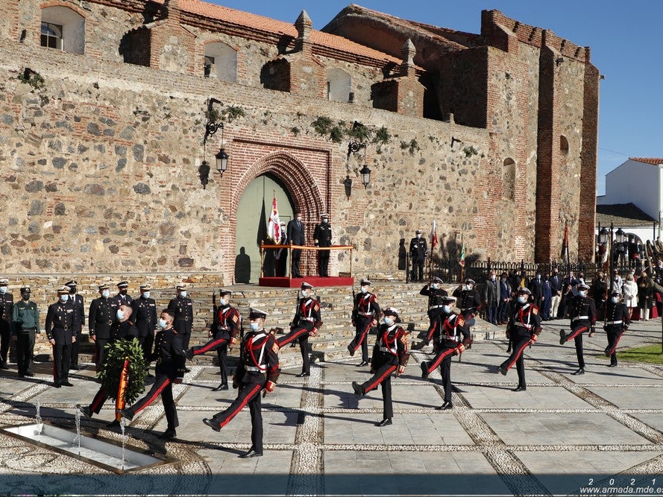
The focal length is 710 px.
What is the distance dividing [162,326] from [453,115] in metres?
17.5

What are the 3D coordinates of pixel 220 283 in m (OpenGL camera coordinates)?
(-2.87, -0.90, -18.37)

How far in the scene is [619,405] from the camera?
35.5ft

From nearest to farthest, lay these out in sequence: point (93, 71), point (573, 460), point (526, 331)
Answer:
1. point (573, 460)
2. point (526, 331)
3. point (93, 71)

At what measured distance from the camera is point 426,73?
27762 millimetres

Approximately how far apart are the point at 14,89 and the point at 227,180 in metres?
5.59

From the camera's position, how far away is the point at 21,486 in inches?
277

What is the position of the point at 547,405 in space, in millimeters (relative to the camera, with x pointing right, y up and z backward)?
(3313, -2411, -10829)

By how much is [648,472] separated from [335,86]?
68.3ft

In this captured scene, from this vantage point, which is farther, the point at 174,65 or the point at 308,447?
the point at 174,65

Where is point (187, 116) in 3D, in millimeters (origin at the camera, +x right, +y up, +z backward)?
(-3649, 3347, -18054)

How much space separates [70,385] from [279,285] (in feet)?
22.8

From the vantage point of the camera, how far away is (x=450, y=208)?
24.0 meters

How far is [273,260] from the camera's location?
20.9 metres

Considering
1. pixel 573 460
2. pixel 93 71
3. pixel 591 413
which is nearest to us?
pixel 573 460

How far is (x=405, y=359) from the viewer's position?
992 cm

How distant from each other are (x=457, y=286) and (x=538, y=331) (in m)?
8.41

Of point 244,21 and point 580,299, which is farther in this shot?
point 244,21

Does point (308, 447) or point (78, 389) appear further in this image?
point (78, 389)

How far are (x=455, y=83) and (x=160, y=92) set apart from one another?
12837mm

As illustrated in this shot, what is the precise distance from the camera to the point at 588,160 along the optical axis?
98.6 ft

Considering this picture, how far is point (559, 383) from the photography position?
1263cm

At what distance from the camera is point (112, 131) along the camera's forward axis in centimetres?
1684
